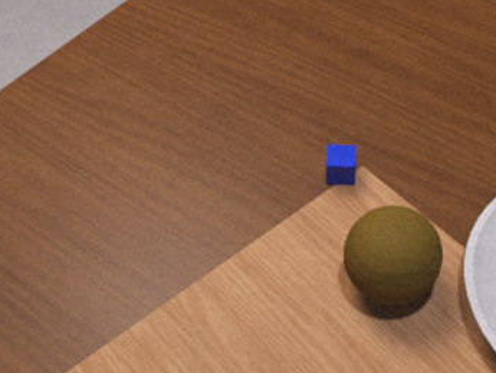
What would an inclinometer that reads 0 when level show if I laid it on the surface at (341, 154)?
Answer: Approximately 0°.
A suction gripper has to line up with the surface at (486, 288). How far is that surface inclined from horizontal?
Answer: Approximately 32°.
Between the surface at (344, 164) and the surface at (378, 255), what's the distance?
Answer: Approximately 9.9 cm.
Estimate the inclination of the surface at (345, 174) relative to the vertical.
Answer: Approximately 0°.
